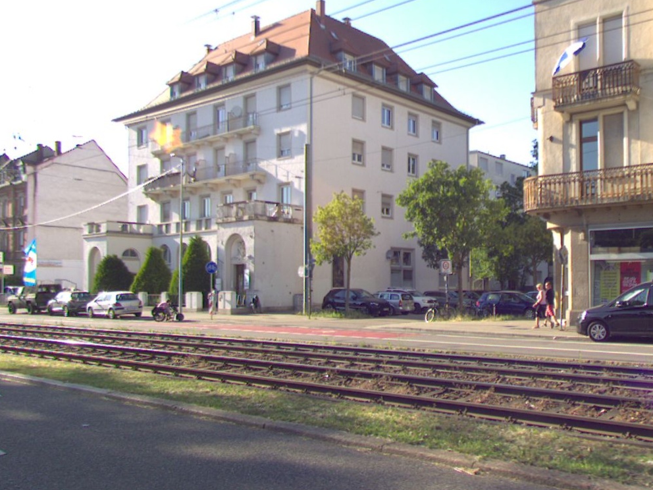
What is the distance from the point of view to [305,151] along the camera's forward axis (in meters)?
38.8

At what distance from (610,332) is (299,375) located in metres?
11.3

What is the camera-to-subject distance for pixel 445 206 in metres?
29.4

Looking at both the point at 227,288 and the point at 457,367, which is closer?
the point at 457,367

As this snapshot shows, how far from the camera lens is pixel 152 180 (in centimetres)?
5562

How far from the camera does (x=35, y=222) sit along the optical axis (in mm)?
75935

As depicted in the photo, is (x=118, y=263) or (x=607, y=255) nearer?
(x=607, y=255)

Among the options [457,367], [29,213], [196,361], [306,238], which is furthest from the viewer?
[29,213]

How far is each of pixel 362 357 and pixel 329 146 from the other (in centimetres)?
3260

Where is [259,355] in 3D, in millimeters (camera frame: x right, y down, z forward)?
(-1472, 2400, 14942)

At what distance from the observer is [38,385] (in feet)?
33.9

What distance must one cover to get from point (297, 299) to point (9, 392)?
33513mm

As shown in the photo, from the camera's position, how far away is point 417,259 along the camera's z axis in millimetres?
52179

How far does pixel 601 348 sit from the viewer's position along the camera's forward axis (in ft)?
52.4

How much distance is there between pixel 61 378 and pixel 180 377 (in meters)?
1.82

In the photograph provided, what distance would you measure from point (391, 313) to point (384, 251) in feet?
31.8

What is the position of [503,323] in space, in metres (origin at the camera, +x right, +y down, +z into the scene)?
(7.60, 3.23, 27.30)

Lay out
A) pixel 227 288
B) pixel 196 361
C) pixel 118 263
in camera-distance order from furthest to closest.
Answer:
pixel 118 263 > pixel 227 288 > pixel 196 361

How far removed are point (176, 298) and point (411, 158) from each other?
69.4 ft

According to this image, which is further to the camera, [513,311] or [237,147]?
[237,147]

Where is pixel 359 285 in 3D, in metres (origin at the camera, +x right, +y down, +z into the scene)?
(2.39, 2.84, 47.25)

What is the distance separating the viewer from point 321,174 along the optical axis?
4513 cm

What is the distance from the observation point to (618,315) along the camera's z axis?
18.2 m
